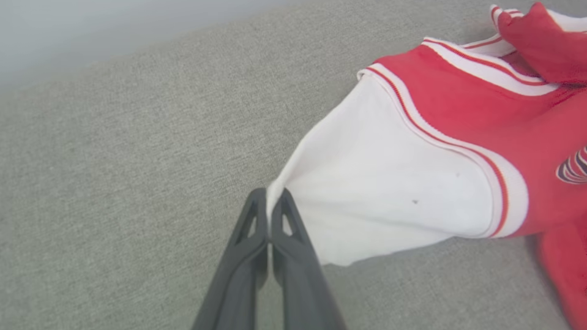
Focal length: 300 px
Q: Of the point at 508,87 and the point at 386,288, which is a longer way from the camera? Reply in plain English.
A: Of the two, the point at 508,87 and the point at 386,288, the farther is the point at 508,87.
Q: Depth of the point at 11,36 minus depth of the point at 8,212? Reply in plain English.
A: The point at 11,36 sits deeper in the scene than the point at 8,212, by 14.0 cm.
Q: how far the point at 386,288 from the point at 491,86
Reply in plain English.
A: The vector from the point at 386,288 to the point at 491,86 has a length of 15.4 cm.
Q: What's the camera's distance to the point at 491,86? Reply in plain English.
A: From the viewpoint of this photo, the point at 491,86 is 20.7 cm away.
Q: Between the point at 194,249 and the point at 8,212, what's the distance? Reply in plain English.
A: distance from the point at 194,249 to the point at 8,212 is roughly 12.8 cm
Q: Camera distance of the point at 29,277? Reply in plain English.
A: Relative to the camera, the point at 29,277 sits at a depth of 16.1 cm.
